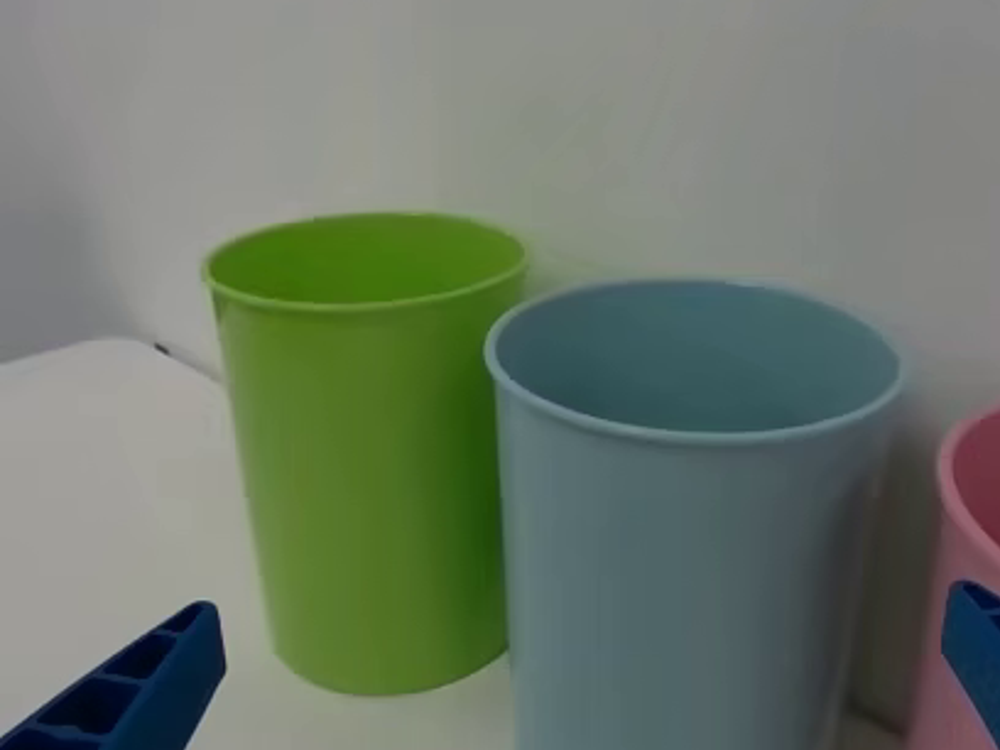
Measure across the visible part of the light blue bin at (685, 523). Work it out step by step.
True span ≈ 14.3 cm
Edges: (507, 602), (857, 576)
Span in pixels = √((857 − 507)² + (602 − 576)²) = 351 px
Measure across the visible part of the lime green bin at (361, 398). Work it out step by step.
True span ≈ 26.5 cm
Edges: (363, 214), (363, 692)
Span in pixels = 692 − 214 = 478 px
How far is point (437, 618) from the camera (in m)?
0.50
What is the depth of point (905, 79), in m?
0.39
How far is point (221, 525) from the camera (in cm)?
66.6
